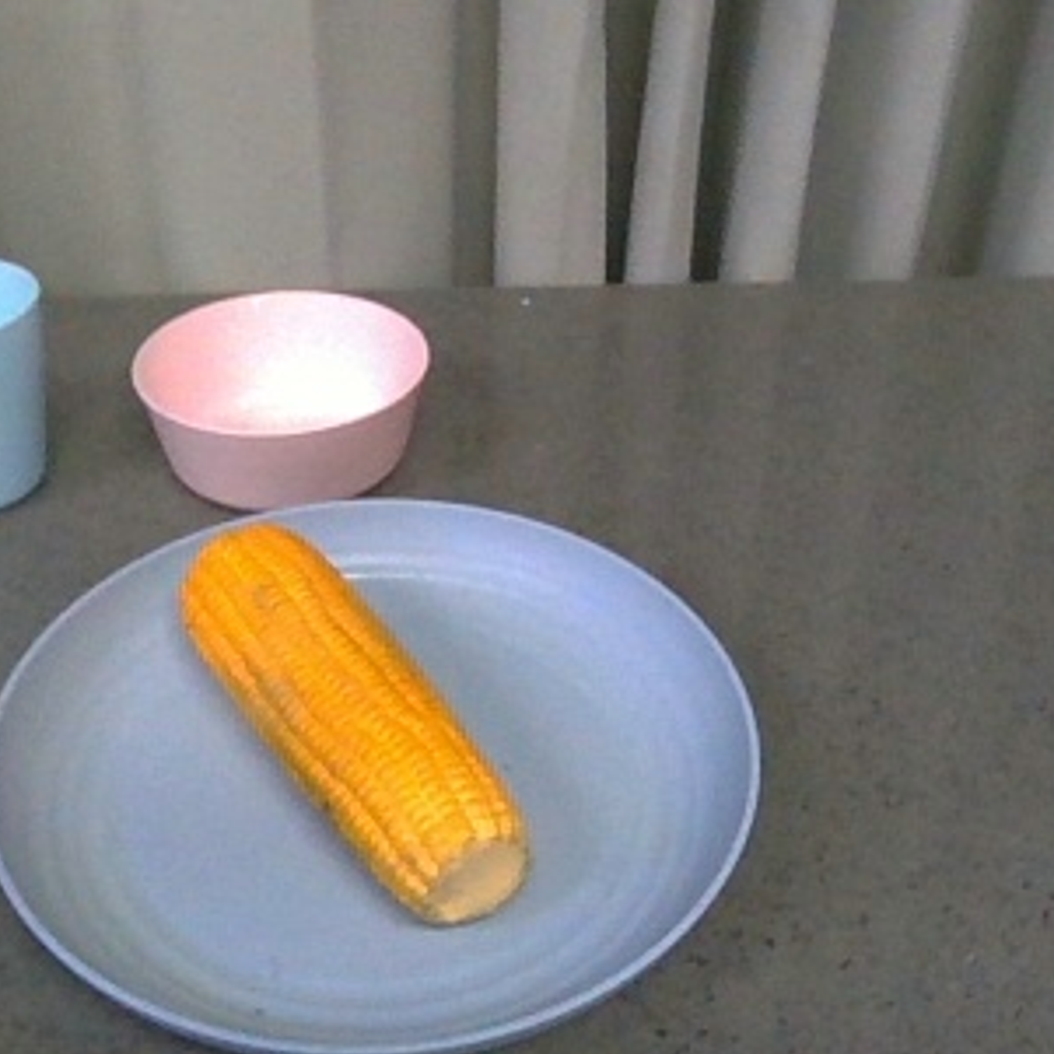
Query: Is the corn small enough across to fit a 20 mm opening?
Result: no
Query: Based on this photo, what's the distance between the corn located at [288, 635] and the plate located at [162, 856], in millimeters?
Result: 72
Query: How far into the scene is the plate, counting from the camera, in millimeters?
Result: 395
